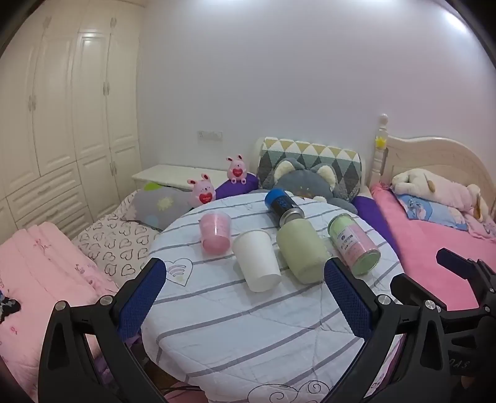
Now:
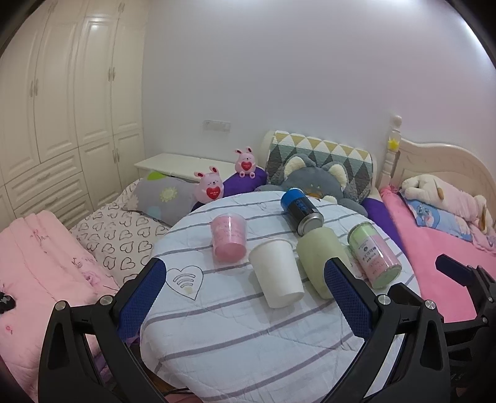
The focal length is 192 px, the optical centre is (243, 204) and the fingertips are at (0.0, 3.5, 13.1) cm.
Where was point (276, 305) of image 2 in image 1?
[258, 289]
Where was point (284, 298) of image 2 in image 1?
[263, 282]
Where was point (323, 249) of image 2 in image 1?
[299, 239]
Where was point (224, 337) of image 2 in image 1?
[209, 317]
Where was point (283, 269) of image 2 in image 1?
[260, 255]
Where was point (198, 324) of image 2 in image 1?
[187, 306]
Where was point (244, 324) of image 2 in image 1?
[227, 306]
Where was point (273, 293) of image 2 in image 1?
[253, 278]
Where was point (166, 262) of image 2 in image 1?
[163, 260]
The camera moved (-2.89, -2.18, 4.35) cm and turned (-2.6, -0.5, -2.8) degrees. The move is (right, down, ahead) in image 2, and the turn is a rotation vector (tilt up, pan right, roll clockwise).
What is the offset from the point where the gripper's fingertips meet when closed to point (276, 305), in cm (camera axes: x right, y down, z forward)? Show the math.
Match in image 1: (258, 289)
Lens distortion: too large to triangulate
Estimated depth ≈ 23.3 cm
Right of the camera ≈ 4.5 cm
Down from the camera ≈ 13.9 cm
From the fingertips = (right, down, depth) − fingertips = (4.5, 13.9, 23.3) − (0.0, 3.5, 13.1) = (4.5, 10.4, 10.2) cm
Between the fingers? no
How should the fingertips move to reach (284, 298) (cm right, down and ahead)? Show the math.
Match in image 1: (263, 282)
Lens distortion: too large to triangulate
Estimated depth ≈ 22.4 cm
Right of the camera ≈ 5.3 cm
Down from the camera ≈ 12.4 cm
From the fingertips = (right, down, depth) − fingertips = (5.3, 12.4, 22.4) − (0.0, 3.5, 13.1) = (5.3, 8.9, 9.3) cm
Between the fingers? no
